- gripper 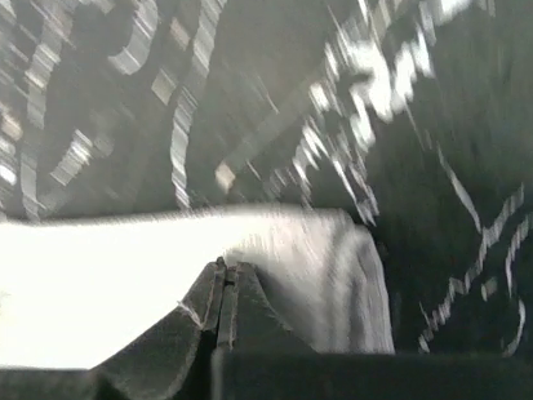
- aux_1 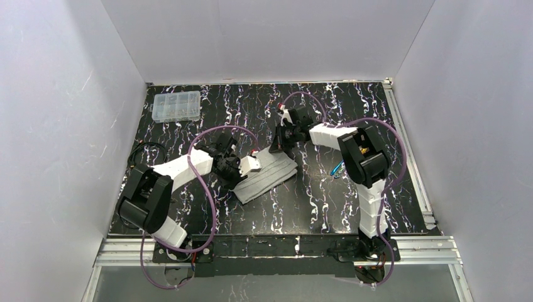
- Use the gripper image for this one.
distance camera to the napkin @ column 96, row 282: 21 centimetres
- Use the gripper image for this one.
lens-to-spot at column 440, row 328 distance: 13 centimetres
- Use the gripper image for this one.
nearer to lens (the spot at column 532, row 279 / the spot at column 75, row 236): The spot at column 532, row 279
